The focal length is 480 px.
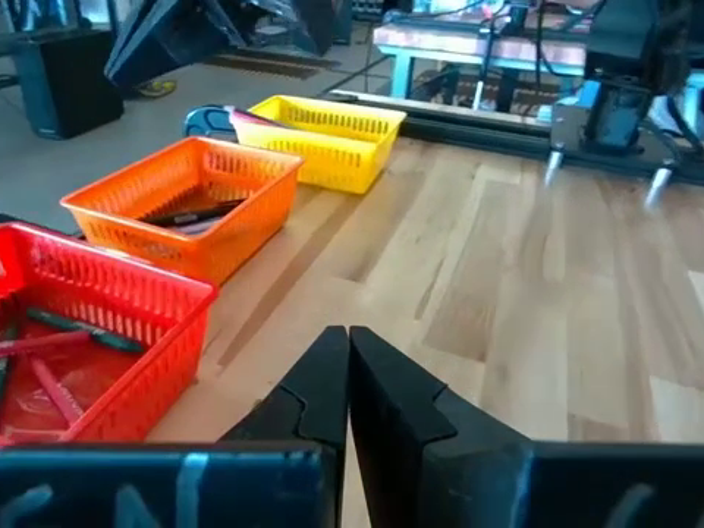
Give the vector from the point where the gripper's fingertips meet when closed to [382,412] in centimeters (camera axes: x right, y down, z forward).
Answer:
(0.4, 0.4, -3.4)

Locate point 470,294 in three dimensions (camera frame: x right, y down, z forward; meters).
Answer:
(0.083, 0.021, 0.346)

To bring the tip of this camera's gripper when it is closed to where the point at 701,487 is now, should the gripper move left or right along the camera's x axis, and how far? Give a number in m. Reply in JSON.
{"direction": "right", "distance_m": 0.026}

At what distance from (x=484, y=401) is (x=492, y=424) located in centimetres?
21.3

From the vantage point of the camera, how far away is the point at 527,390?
0.273 metres

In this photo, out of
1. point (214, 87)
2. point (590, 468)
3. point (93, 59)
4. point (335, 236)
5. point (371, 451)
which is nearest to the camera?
point (590, 468)

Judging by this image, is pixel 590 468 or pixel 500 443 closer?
pixel 590 468

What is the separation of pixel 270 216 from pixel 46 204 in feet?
7.678

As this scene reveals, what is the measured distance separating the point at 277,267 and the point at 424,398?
0.960ft

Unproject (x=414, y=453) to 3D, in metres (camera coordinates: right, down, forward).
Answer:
(0.008, 0.025, 0.063)

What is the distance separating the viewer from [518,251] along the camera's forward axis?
0.401 metres

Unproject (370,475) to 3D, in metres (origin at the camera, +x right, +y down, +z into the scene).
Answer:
(0.003, 0.037, 0.084)

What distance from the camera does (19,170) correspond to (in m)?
2.495

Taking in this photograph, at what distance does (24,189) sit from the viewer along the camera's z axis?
7.597 feet

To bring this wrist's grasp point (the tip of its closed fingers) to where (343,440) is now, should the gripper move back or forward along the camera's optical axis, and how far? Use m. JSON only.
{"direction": "back", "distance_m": 0.049}

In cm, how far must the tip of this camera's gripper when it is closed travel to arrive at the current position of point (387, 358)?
2.4

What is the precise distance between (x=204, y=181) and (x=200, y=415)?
0.251m

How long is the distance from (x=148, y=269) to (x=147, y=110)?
3749mm

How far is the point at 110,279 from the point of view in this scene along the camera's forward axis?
0.255m

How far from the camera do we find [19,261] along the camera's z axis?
27.3cm

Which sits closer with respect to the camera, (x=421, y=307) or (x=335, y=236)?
(x=421, y=307)

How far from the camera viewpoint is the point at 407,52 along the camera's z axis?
61.08 inches

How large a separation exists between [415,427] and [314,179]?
424 mm

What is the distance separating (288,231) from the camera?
0.402m

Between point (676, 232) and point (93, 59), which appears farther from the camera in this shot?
point (93, 59)

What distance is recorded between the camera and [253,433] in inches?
2.32

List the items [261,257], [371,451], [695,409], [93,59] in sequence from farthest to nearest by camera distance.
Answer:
1. [93,59]
2. [261,257]
3. [695,409]
4. [371,451]
